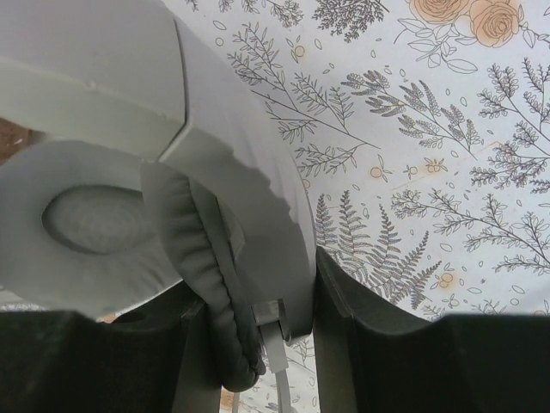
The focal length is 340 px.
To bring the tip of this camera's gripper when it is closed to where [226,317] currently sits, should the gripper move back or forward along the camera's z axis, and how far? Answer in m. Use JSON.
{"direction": "back", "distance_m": 0.050}

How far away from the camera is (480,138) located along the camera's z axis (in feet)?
0.795

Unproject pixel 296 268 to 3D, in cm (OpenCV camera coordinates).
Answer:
(0.7, 1.8, 10.7)

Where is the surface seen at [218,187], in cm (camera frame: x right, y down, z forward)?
(-1.3, -0.5, 8.0)

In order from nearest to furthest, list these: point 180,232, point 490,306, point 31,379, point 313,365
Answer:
point 31,379 < point 180,232 < point 490,306 < point 313,365

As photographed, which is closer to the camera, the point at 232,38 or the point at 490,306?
the point at 232,38

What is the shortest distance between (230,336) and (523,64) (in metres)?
0.257

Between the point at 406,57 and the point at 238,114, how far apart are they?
202 mm

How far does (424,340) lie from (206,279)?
0.068 meters

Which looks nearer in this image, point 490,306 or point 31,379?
point 31,379

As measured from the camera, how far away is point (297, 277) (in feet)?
0.357

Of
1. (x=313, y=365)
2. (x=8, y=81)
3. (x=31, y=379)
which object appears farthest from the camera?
(x=313, y=365)

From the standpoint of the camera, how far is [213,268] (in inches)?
3.90

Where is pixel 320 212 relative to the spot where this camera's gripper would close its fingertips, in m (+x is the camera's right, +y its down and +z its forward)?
(0.038, -0.017, 0.131)

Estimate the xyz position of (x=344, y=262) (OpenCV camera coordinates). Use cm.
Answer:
(5.9, 4.5, 29.0)

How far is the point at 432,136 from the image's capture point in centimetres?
24.8

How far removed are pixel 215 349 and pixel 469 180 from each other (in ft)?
0.766

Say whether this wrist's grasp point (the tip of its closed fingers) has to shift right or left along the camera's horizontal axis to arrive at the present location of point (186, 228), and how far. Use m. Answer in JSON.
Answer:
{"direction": "left", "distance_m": 0.023}

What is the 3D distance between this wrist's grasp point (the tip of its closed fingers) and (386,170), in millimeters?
151

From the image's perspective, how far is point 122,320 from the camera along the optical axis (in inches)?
2.74

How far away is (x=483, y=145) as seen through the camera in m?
0.243

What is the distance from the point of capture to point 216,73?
0.083 metres

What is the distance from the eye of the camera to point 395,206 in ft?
0.879

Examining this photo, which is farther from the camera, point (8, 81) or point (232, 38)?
point (232, 38)

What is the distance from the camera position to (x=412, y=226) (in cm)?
27.0

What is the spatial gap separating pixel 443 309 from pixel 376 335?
27.6 cm
